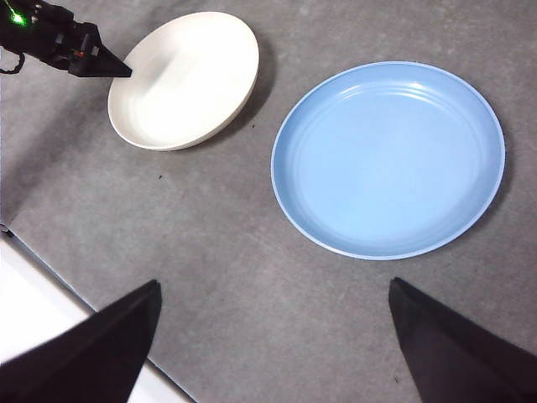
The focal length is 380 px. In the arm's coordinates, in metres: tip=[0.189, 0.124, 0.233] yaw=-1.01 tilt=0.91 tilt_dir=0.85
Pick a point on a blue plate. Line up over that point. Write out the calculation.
Blue plate: at (388, 155)
Where the gripper would land: (365, 358)
Error right in the picture ≈ 0.042 m
Error up in the picture ≈ 0.174 m
Picture right, in the arm's axes = (cos(yaw), sin(yaw)) = (cos(-1.01), sin(-1.01)) = (0.532, -0.847)
Picture up, in the arm's axes = (-sin(yaw), cos(yaw)) = (0.847, 0.532)
Move = error right × picture right + error up × picture up = 0.042 × (0.532, -0.847) + 0.174 × (0.847, 0.532) = (0.170, 0.057) m
Goal = tip + move = (0.189, 0.124) + (0.170, 0.057) = (0.359, 0.181) m
Distance to move = √(0.170² + 0.057²) = 0.179 m
Lined up before moving (within 0.02 m)? 0.179 ≥ 0.02, so no
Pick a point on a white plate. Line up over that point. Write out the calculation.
White plate: at (195, 66)
Where the gripper would land: (365, 358)
Error right in the picture ≈ -0.172 m
Error up in the picture ≈ 0.341 m
Picture right, in the arm's axes = (cos(yaw), sin(yaw)) = (cos(-1.01), sin(-1.01)) = (0.532, -0.847)
Picture up, in the arm's axes = (-sin(yaw), cos(yaw)) = (0.847, 0.532)
Move = error right × picture right + error up × picture up = -0.172 × (0.532, -0.847) + 0.341 × (0.847, 0.532) = (0.197, 0.327) m
Goal = tip + move = (0.189, 0.124) + (0.197, 0.327) = (0.386, 0.451) m
Distance to move = √(0.197² + 0.327²) = 0.382 m
Lined up before moving (within 0.02 m)? 0.382 ≥ 0.02, so no
